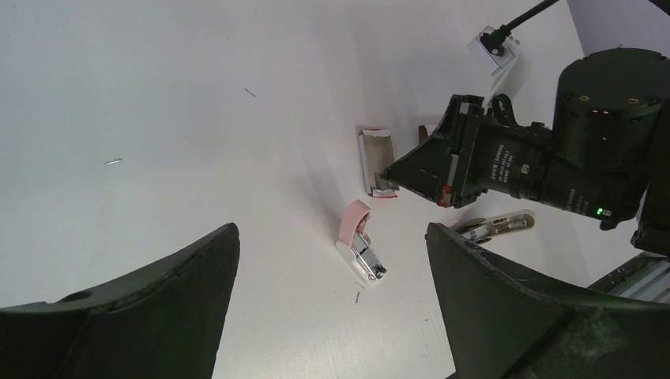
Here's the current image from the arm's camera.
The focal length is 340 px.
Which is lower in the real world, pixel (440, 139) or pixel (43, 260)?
Pixel (43, 260)

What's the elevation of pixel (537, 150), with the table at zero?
~160 millimetres

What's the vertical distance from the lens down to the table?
~320 millimetres

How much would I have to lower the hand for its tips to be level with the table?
~183 millimetres

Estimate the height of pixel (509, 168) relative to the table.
~140 millimetres

